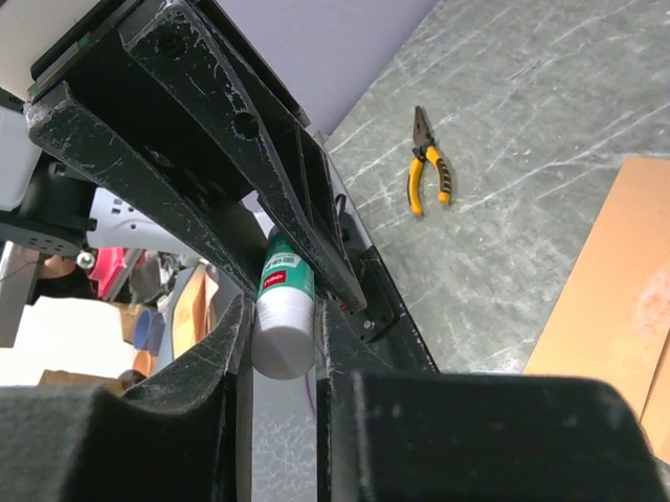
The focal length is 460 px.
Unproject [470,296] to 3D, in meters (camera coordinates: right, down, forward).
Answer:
(0.143, 0.048, 0.489)

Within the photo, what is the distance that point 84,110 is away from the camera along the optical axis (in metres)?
0.134

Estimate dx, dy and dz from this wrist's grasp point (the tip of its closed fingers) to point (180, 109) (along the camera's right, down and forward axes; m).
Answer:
(-0.039, -0.067, 0.004)

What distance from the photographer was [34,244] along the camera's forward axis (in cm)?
43.6

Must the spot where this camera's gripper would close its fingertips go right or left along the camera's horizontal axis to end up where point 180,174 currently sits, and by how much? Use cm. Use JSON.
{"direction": "left", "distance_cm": 4.3}

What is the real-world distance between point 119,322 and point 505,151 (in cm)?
310.7

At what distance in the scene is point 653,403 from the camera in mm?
348

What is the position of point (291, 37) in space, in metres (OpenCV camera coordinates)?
(-0.064, -0.313, 0.657)

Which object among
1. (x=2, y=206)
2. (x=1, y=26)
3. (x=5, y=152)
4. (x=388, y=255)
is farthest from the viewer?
(x=388, y=255)

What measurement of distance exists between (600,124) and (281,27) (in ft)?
1.427

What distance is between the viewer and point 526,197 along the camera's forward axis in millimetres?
475

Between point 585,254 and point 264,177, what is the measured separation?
1.175 feet

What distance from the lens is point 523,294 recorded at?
1.467ft

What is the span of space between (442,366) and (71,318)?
3028 millimetres

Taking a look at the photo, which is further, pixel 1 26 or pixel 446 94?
pixel 446 94

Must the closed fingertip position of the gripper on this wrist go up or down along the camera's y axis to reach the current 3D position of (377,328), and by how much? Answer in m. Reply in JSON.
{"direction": "down", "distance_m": 0.078}

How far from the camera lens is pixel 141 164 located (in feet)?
0.488

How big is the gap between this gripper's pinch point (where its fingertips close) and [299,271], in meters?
0.013

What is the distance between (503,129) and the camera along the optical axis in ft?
1.703

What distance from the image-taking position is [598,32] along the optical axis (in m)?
0.468

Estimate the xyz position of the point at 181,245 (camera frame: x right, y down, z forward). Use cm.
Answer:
(-17.1, -0.6, 49.6)

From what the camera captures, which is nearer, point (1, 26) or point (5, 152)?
point (1, 26)

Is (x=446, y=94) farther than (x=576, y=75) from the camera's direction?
Yes

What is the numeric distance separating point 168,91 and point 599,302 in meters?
0.387

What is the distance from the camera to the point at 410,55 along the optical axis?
26.59 inches

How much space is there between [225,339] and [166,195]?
7.3cm

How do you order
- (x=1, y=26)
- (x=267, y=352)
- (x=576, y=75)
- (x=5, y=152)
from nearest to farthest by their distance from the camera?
(x=267, y=352), (x=1, y=26), (x=5, y=152), (x=576, y=75)
